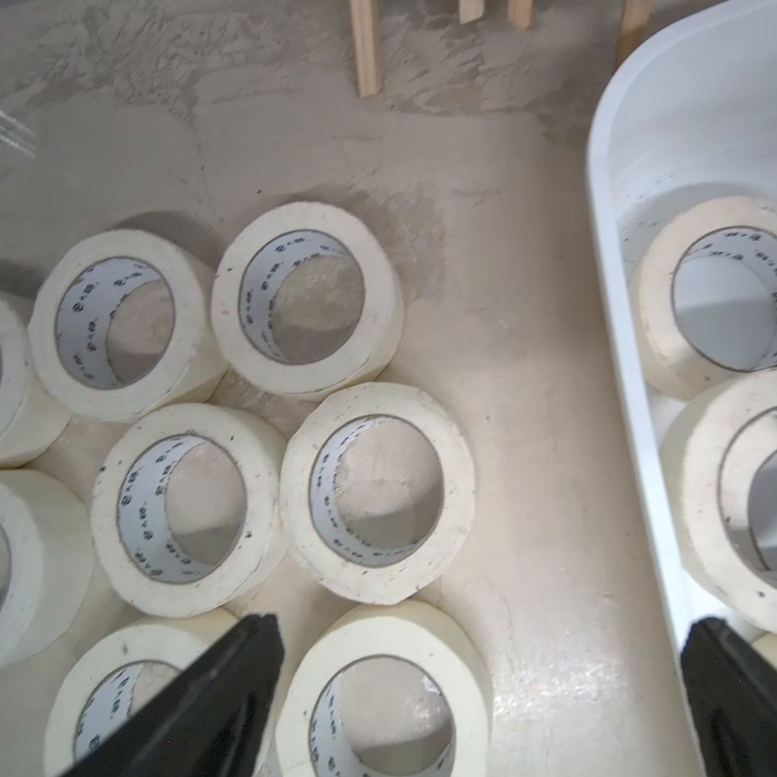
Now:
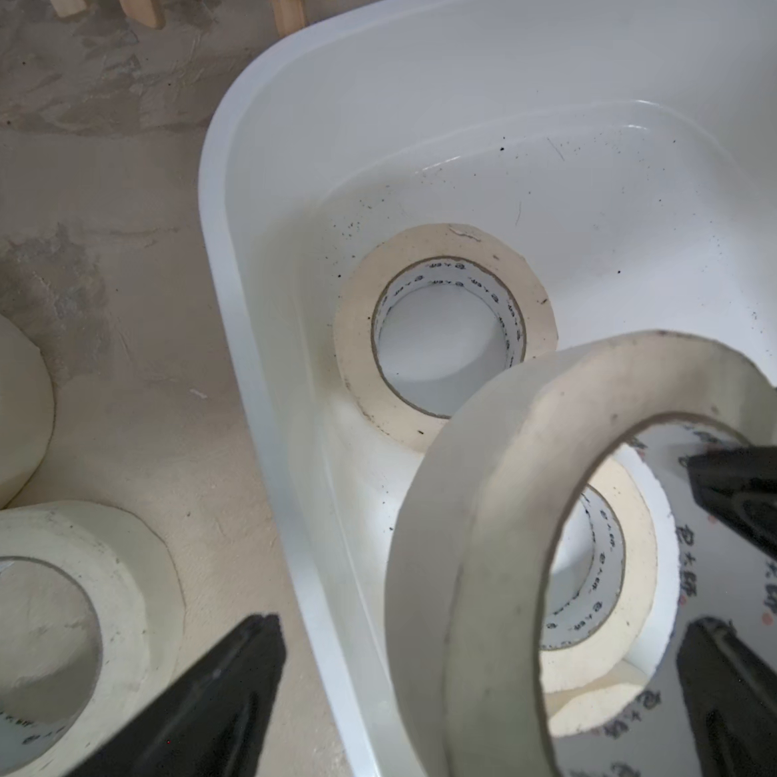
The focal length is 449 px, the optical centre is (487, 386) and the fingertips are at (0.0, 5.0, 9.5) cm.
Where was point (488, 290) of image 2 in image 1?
[774, 263]
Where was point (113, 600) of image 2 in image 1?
[454, 463]
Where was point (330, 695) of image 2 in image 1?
[661, 552]
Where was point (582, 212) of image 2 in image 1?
out of view
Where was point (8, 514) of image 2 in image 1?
[393, 385]
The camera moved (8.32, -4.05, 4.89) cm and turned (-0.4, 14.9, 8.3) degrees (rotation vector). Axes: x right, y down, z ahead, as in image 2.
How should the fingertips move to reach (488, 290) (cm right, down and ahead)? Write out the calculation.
Same point in image 1: (774, 263)
Lens distortion: small
Corrected for the turn = (774, 263) rotated by (0.4, -14.9, -8.3) degrees = (613, 246)
Shift in x = 613 − 488 = 125 px
Pixels from centre = 613 − 487 = 126 px
Depth = (focal length × move right − pixels from centre × move ahead) ÷ shift = (449 × 8.32 − 126 × 4.89) ÷ 125 = (3735.68 − 616.14) ÷ 125 = 3119.54 ÷ 125 = 25.0 cm
Right of the camera ≈ 0.1 cm
Down from the camera ≈ -5.0 cm
From the fingertips = (right, down, depth) − fingertips = (0.1, -5.0, 25.0) − (0.0, 5.0, 9.5) = (0.1, -10.0, 15.5) cm
Between the fingers? no
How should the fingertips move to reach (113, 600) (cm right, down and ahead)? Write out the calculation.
Same point in image 1: (454, 463)
Lens distortion: small
Corrected for the turn = (454, 463) rotated by (0.4, -14.9, -8.3) degrees = (344, 477)
Shift in x = 344 − 113 = 231 px
Pixels from centre = 344 − 487 = -143 px
Depth = (focal length × move right − pixels from centre × move ahead) ÷ shift = (449 × 8.32 − (-143) × 4.89) ÷ 231 = (3735.68 − (-699.27)) ÷ 231 = 4434.95 ÷ 231 = 19.2 cm
Right of the camera ≈ -16.0 cm
Down from the camera ≈ 8.6 cm
From the fingertips = (right, down, depth) − fingertips = (-16.0, 8.6, 19.2) − (0.0, 5.0, 9.5) = (-16.0, 3.6, 9.7) cm
Between the fingers? no
